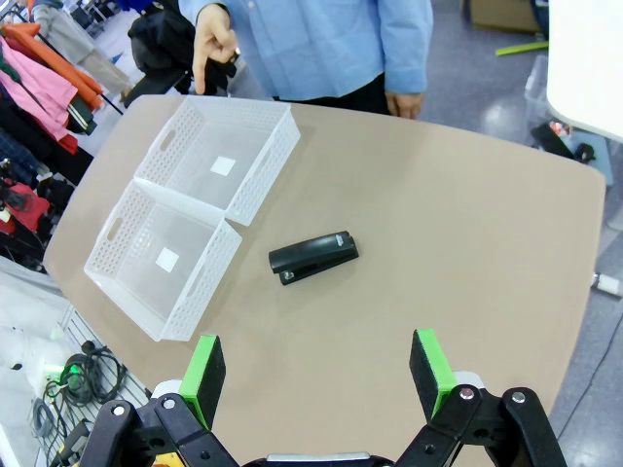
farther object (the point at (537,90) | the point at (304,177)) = The point at (537,90)
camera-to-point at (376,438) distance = 38 cm
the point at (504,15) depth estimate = 155 cm
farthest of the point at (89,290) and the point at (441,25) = The point at (441,25)
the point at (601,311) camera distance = 99 cm
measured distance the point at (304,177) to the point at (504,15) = 194 cm
